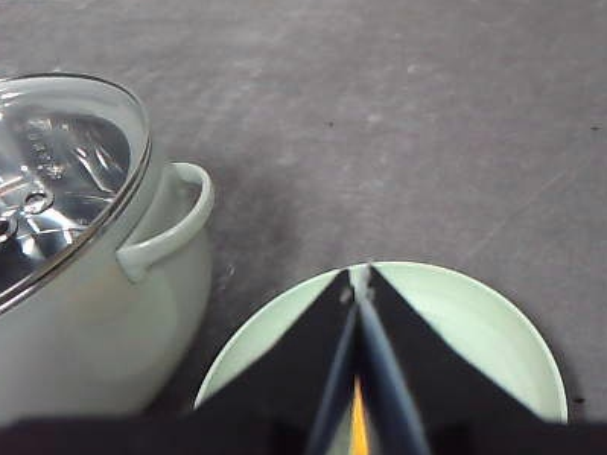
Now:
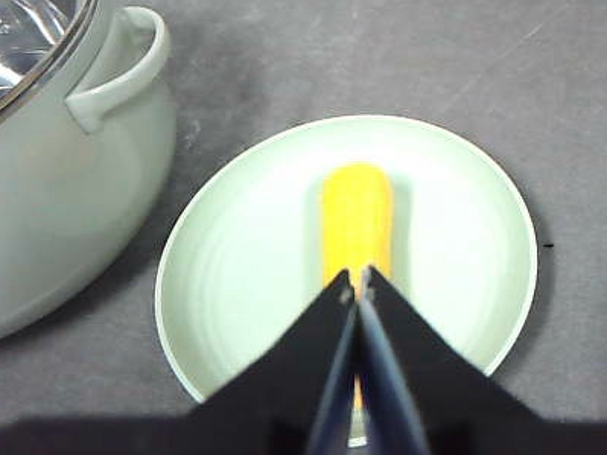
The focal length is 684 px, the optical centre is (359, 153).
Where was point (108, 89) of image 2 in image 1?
[157, 242]
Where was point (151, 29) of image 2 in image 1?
[197, 184]
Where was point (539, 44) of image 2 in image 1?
[560, 193]
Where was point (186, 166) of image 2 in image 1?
[220, 309]
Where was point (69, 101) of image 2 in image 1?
[119, 253]
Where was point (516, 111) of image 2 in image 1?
[541, 259]
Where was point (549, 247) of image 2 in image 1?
[580, 402]
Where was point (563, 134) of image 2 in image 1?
[588, 284]
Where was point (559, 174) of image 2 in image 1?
[585, 324]
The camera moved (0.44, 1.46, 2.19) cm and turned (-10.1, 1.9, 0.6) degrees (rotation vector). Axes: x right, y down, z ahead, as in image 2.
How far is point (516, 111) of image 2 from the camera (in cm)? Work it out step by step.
Same point in image 1: (541, 259)
Lens distortion: small
With the camera's turn undone = (541, 259) rotated by (10.1, -1.9, -0.6) degrees = (515, 135)
Disparity in y = 135 - 111 = 24 px
Pixels from centre = 135 - 153 = -18 px
Depth = (focal length · move down - pixels from centre · move ahead) / disparity = (684 · 1.46 - (-18) · 2.19) / 24 = (998.64 - (-39.42)) / 24 = 1038.06 / 24 = 43.3 cm
